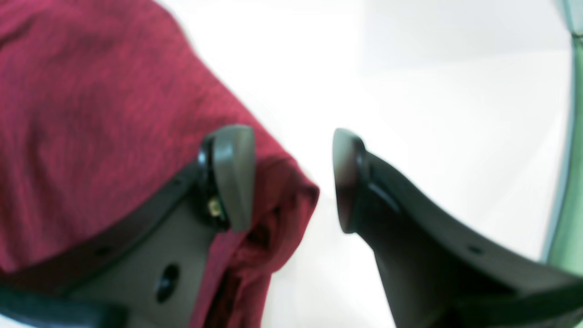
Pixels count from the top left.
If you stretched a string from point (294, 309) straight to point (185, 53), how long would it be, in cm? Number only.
16.8

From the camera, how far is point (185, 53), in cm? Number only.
15.2

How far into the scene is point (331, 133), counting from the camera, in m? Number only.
0.158

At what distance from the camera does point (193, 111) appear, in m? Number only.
0.139

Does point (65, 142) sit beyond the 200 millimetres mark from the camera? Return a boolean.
False

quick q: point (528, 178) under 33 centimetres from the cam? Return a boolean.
True

